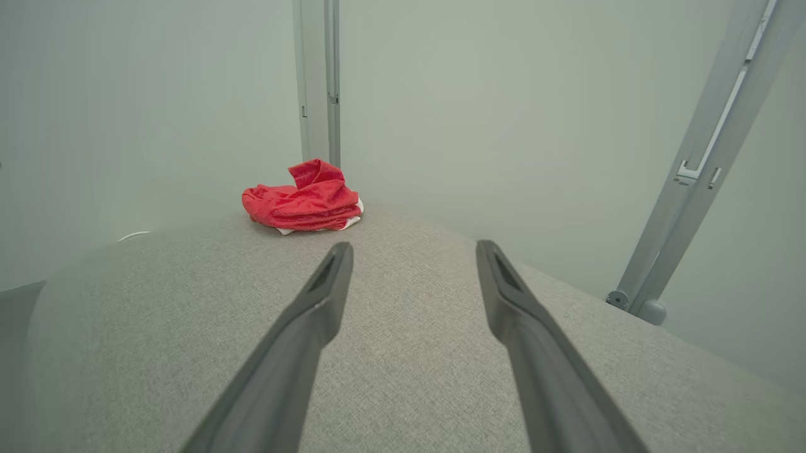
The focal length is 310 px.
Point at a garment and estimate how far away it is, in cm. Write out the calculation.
Position in the image: (303, 201)
Opposite edges: (264, 225), (345, 184)
Span in pixels = √((345 − 264)² + (225 − 184)²) = 91 px
True span ≈ 12.3 cm
Distance = focal length × true span / span in pixels = 310 × 12.3 / 91 = 41.9 cm
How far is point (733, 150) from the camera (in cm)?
39.7
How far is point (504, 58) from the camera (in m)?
0.580
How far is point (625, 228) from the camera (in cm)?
52.0
